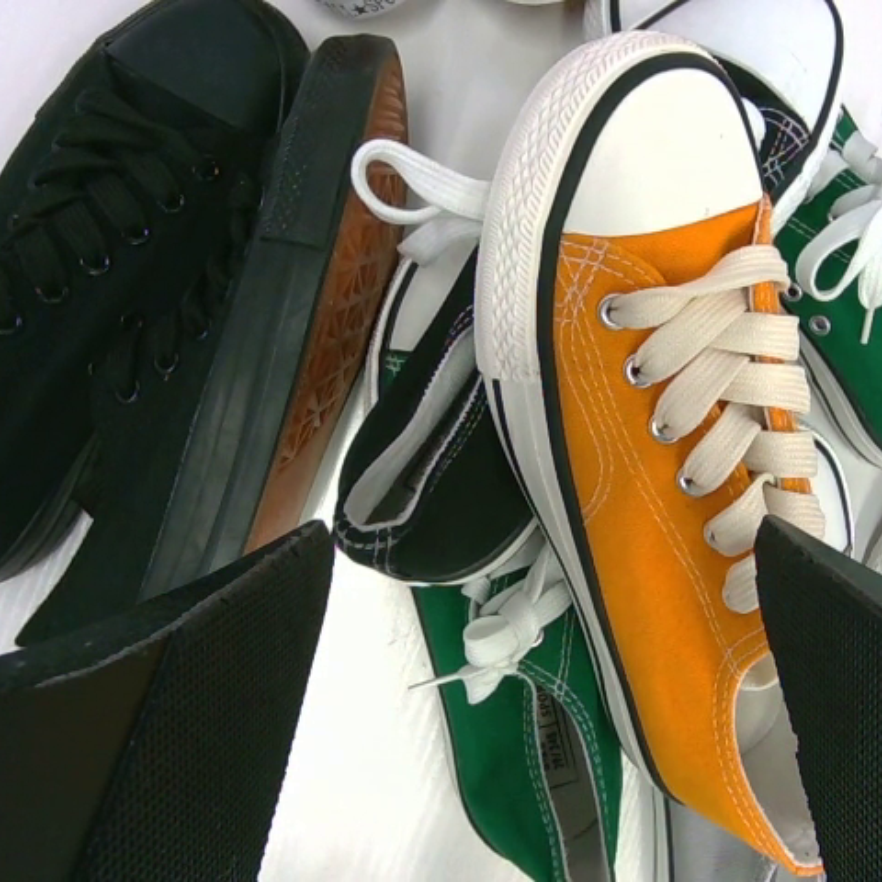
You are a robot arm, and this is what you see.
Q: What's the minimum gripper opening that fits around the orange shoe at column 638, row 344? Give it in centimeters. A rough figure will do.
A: 8 cm
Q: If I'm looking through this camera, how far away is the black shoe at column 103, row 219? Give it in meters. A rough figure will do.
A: 0.23 m
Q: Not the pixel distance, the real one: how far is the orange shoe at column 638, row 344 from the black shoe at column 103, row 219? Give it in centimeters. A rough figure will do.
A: 18 cm
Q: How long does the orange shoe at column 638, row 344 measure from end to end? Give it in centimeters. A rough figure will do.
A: 23 cm
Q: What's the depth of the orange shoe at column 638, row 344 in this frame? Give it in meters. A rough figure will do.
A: 0.18 m
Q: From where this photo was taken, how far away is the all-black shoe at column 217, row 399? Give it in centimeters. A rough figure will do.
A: 21 cm
